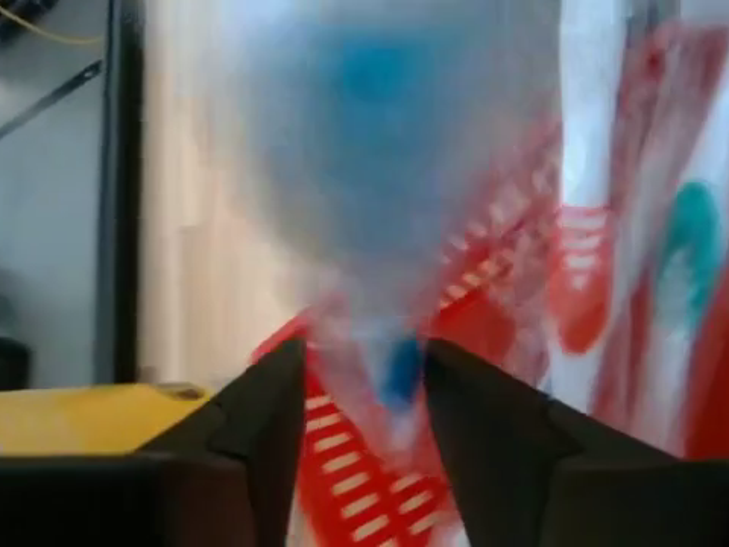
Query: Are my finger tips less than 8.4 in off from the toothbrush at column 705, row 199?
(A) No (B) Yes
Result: B
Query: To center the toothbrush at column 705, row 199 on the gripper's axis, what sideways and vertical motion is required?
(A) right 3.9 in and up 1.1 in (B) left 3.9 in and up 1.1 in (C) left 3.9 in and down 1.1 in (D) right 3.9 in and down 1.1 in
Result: A
